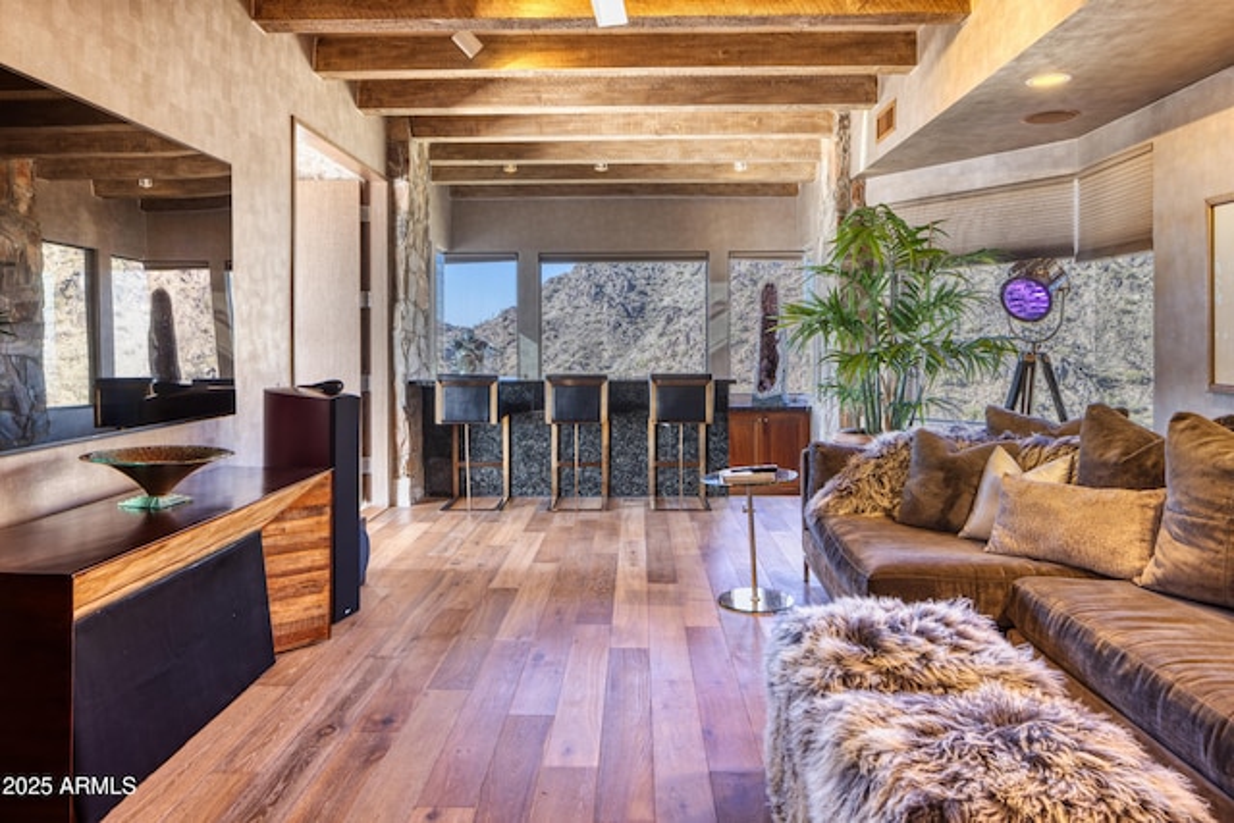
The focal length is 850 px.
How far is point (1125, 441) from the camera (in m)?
2.682
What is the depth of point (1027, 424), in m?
3.444
